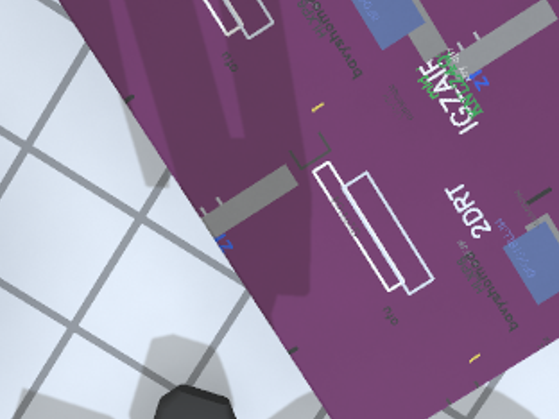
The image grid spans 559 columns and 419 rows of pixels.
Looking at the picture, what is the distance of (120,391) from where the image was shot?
19.2cm

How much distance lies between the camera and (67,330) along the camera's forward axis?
0.191 m

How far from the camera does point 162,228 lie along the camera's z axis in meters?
0.190

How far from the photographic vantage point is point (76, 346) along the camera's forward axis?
191 mm

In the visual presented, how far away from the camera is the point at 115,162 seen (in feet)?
0.619

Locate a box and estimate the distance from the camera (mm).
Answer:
(402, 124), 133 mm

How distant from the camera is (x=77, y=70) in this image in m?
0.187

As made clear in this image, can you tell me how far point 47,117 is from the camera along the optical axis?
0.616 ft

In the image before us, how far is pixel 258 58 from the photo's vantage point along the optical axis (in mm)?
132
